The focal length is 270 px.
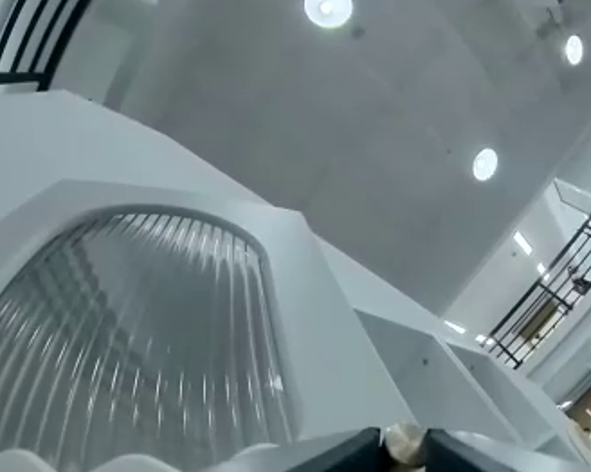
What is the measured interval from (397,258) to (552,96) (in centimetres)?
484.0

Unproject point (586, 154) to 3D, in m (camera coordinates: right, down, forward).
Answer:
(5.522, -2.129, 3.515)

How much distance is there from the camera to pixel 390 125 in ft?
14.341

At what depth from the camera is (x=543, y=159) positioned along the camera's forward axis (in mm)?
4319

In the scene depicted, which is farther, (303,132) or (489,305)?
(489,305)

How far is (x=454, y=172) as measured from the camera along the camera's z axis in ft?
15.382

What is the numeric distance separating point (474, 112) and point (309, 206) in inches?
136.39

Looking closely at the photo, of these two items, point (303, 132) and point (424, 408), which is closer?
point (424, 408)

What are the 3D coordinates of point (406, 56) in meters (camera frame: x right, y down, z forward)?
(1.487, -2.917, 3.868)

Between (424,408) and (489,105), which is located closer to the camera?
(424,408)

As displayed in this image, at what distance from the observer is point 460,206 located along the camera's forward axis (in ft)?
16.215

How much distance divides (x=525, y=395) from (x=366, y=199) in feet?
15.309

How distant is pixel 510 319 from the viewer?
393.0 cm

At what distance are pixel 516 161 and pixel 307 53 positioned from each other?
4.414m

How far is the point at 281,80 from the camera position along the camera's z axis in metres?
4.005

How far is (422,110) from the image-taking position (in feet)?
13.938

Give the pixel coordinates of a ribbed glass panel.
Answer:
[127,330]

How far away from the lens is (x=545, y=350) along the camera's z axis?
8.861ft
